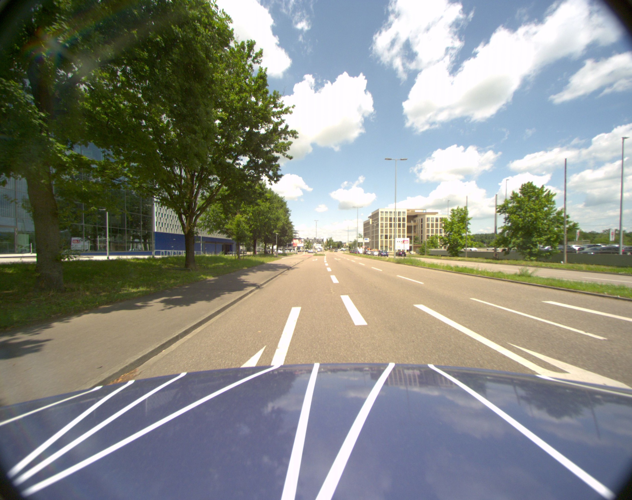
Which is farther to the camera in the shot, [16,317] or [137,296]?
[137,296]

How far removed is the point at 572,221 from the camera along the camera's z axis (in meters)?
26.3

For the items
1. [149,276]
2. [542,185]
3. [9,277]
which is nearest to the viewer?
[9,277]

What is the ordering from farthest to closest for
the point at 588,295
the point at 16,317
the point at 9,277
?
the point at 9,277 → the point at 588,295 → the point at 16,317

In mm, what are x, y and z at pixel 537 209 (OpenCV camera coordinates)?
(27231, -5252, 27445)

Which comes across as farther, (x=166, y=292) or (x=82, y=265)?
(x=82, y=265)

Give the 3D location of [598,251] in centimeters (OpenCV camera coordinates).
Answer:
(3339, -11, 2630)

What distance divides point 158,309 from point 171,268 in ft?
36.1

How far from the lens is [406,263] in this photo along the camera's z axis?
20.5 metres

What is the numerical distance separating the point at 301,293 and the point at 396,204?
2115cm

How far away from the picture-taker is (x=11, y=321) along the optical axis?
4584mm

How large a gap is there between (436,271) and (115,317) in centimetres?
1601

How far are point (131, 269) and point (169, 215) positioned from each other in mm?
29552

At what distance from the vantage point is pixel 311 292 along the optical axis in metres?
8.82

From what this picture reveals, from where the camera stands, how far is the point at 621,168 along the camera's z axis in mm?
24557

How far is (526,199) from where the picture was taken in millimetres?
28361

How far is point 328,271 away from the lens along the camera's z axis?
1672 centimetres

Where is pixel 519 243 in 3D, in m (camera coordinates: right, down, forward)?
(26.14, -1.14, 28.72)

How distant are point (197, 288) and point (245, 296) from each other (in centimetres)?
277

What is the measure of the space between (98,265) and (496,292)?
19.1 m

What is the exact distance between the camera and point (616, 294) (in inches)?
268

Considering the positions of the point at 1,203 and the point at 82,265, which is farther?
the point at 82,265

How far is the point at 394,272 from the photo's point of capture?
50.1 feet
